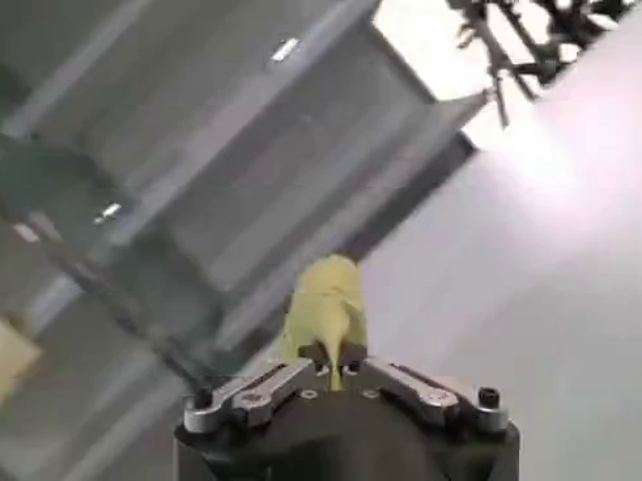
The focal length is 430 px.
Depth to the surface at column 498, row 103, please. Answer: 1.39m
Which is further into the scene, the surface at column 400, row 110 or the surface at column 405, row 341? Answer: The surface at column 400, row 110
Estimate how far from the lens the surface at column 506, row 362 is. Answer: 0.27m
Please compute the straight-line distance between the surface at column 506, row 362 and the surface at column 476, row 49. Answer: 1.34m
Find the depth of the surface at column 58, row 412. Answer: 1.39m
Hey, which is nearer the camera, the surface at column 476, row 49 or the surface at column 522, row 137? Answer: The surface at column 522, row 137
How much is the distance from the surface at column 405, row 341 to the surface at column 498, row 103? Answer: 1.25m
